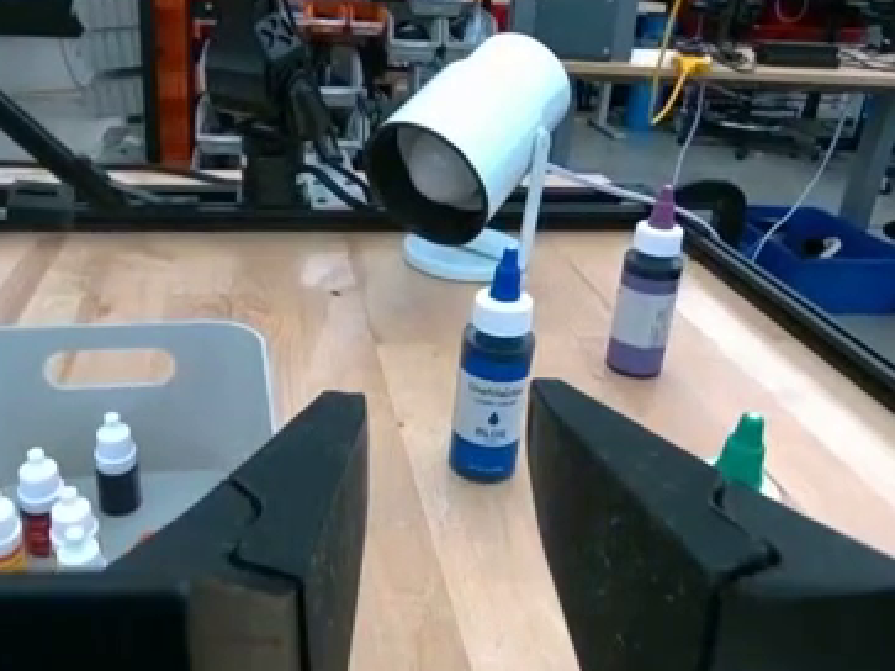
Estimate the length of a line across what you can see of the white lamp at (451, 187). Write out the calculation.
Actual size ≈ 17.5 cm
Edge pixels: (429, 272), (492, 38)
Size in the image = √((492 − 429)² + (272 − 38)²) = 242 px
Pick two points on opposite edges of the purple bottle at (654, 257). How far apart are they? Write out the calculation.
Actual size ≈ 11.4 cm
Edge pixels: (632, 376), (668, 185)
Size in the image = √((668 − 632)² + (376 − 185)²) = 194 px
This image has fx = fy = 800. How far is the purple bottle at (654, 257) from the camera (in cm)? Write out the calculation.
Distance from the camera = focal length × actual size ÷ size in the image = 800 × 11.4 ÷ 194 = 47.0 cm
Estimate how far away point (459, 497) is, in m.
0.370
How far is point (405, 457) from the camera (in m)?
0.396
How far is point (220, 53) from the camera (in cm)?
62.4
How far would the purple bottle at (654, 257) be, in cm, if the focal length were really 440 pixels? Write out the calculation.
Distance from the camera = focal length × actual size ÷ size in the image = 440 × 11.4 ÷ 194 = 25.9 cm
